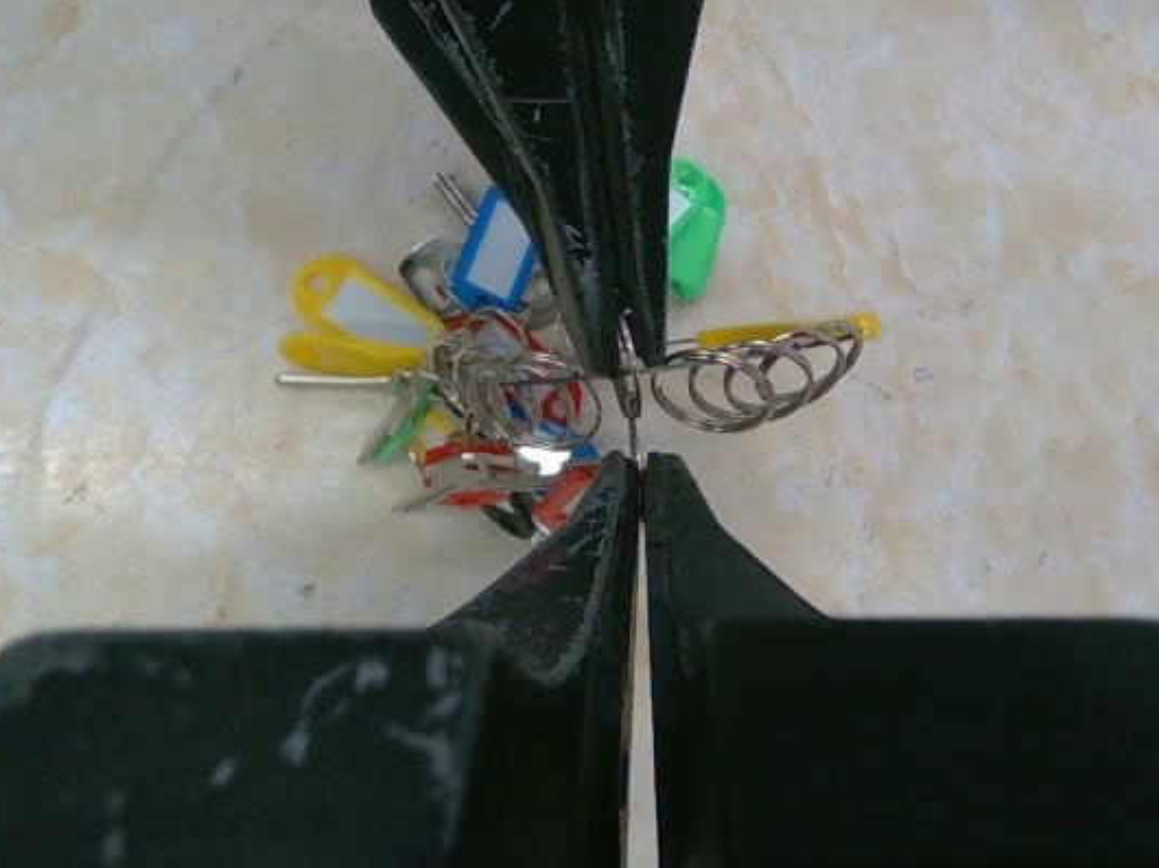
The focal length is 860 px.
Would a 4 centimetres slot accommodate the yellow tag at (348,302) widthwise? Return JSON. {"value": true}
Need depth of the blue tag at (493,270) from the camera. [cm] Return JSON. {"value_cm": 26.5}
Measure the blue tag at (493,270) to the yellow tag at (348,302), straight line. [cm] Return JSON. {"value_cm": 4.3}
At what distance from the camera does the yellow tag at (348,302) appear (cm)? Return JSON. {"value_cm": 25.2}
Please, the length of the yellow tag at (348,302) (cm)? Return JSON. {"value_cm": 4.1}
